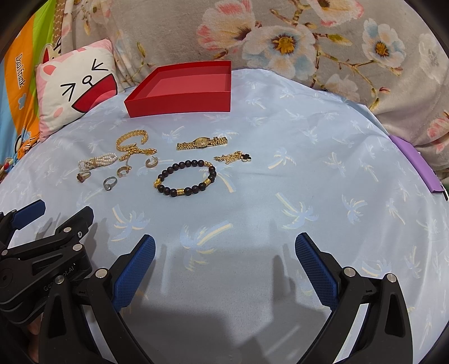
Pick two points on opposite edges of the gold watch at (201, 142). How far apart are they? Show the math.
Physical span ≈ 7.5 cm
Endpoints: (177, 146), (226, 138)
Span in pixels = √((226 - 177)² + (146 - 138)²) = 50 px
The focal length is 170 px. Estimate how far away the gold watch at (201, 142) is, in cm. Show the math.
Depth = focal length × physical span / span in pixels = 170 × 7.5 / 50 = 25.5 cm
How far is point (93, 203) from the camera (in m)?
0.17
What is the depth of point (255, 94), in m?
0.38
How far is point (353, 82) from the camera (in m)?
0.35
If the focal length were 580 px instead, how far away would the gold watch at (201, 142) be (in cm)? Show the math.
Depth = focal length × physical span / span in pixels = 580 × 7.5 / 50 = 87.0 cm
